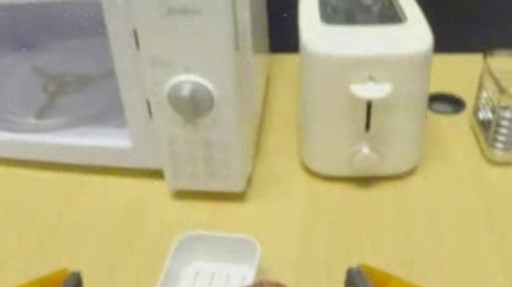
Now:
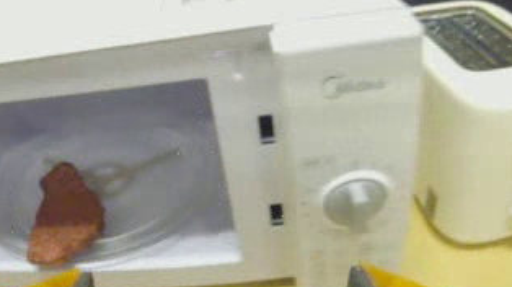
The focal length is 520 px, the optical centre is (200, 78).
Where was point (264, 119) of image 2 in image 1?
[134, 33]
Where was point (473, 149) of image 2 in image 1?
[317, 89]
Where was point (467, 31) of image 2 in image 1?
out of view
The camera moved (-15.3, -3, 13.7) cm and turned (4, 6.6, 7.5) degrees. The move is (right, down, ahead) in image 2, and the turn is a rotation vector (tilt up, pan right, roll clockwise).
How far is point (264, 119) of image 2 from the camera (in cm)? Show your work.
In image 1: (134, 33)
Lens distortion: too large to triangulate
Depth ≈ 31.5 cm
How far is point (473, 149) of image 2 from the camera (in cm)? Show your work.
In image 1: (317, 89)
Lens distortion: too large to triangulate
Depth ≈ 35.5 cm
